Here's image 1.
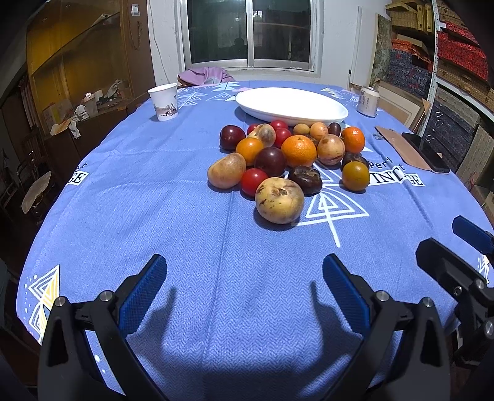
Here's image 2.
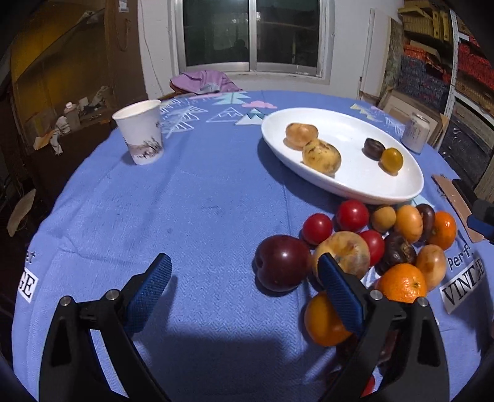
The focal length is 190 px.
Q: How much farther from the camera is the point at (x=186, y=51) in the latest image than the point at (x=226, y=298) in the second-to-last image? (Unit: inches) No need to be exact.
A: 37 inches
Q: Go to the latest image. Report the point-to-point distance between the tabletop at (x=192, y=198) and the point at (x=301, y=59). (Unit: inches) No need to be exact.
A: roughly 61 inches
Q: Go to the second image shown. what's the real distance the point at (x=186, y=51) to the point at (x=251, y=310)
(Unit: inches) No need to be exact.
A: roughly 64 inches
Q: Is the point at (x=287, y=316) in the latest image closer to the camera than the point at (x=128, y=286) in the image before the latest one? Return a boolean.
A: false
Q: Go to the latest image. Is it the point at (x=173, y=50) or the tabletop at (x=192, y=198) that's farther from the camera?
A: the point at (x=173, y=50)
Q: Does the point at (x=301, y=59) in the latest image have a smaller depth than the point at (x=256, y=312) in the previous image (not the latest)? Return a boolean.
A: false
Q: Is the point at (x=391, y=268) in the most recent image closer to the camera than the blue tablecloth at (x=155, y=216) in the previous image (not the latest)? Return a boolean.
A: true
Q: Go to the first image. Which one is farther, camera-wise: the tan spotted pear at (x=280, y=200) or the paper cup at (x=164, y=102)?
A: the paper cup
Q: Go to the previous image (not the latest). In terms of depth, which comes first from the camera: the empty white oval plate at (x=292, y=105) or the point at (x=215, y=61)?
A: the empty white oval plate at (x=292, y=105)
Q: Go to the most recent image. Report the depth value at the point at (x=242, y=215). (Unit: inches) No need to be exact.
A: roughly 7 inches
